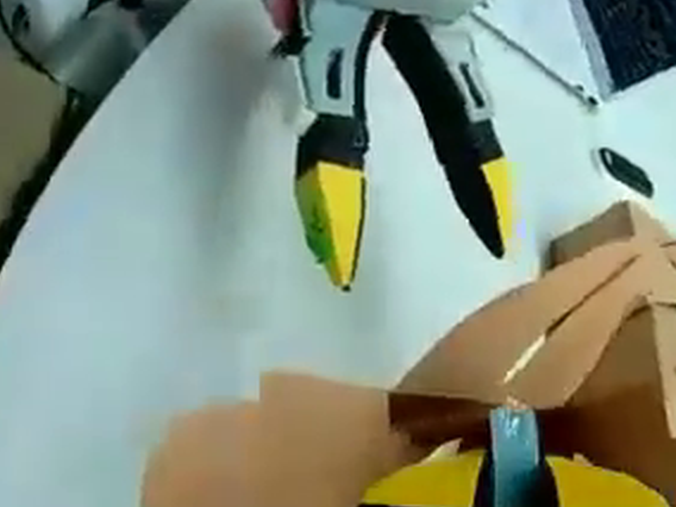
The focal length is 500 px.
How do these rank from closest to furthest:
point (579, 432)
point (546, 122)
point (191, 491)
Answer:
point (191, 491) < point (579, 432) < point (546, 122)

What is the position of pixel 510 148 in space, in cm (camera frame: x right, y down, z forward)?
(15.6, -9.7, 43.3)

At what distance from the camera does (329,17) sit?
0.213 metres

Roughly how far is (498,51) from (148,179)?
42.2 cm

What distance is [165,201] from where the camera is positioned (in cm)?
24.8

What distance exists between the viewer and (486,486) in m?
0.097

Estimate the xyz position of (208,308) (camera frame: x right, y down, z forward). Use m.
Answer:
(-0.064, 0.026, 0.238)

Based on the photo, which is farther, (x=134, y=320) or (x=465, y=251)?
(x=465, y=251)

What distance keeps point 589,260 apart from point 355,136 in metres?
0.110

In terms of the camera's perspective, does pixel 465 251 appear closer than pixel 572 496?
No

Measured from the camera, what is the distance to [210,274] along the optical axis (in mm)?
246

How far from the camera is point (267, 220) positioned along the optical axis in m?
0.275

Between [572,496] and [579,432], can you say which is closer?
[572,496]

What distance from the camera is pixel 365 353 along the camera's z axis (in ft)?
0.886

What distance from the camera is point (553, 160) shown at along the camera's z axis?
0.467 m

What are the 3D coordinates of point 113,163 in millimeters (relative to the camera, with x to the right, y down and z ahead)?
(-120, -42, 239)

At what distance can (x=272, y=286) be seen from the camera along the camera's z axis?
0.854 ft

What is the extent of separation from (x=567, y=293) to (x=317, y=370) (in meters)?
0.143

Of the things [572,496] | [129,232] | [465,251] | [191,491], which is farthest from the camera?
[465,251]

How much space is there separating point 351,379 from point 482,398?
100mm

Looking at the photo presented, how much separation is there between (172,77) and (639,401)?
0.297 metres

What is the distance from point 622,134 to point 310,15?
0.589m

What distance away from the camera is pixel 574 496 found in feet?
0.264
